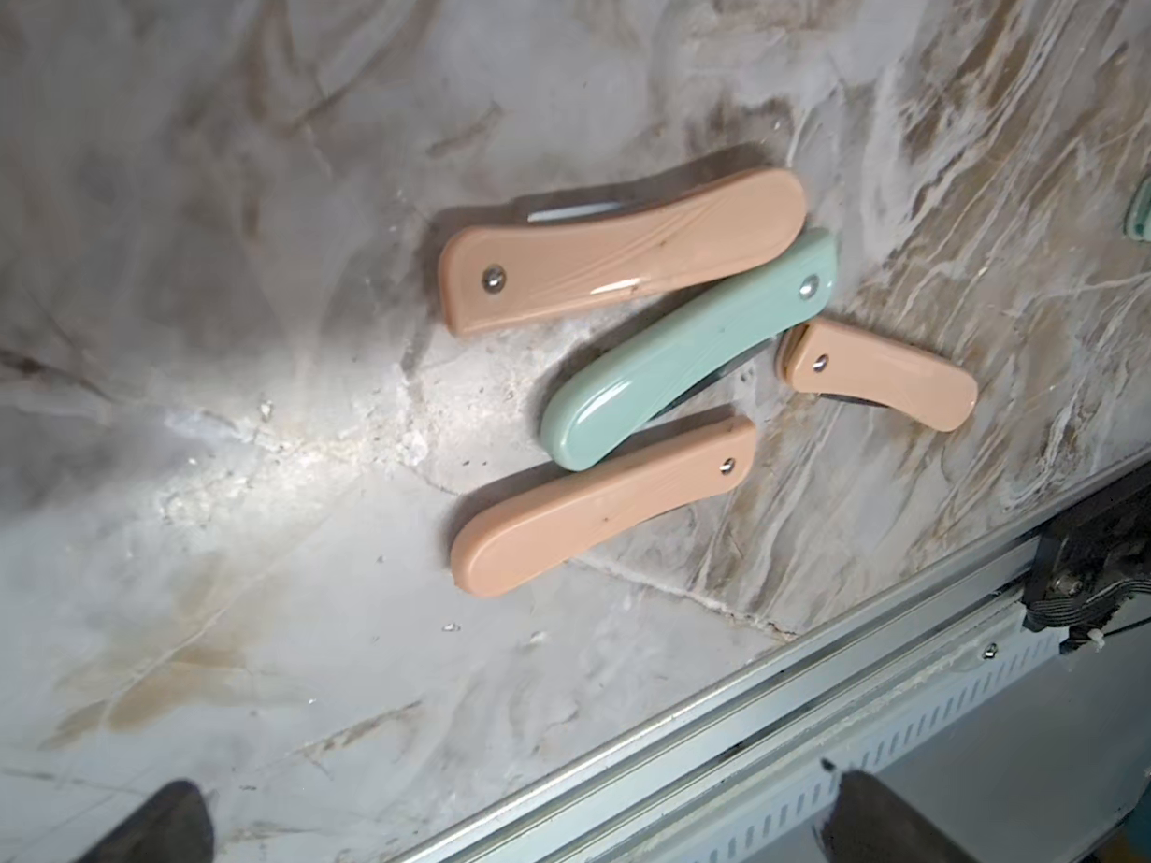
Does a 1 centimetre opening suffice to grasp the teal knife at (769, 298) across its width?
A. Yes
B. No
B
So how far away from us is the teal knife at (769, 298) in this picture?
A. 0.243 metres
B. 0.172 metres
B
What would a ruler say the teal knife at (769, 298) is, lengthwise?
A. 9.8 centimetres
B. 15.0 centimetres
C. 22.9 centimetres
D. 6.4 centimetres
A
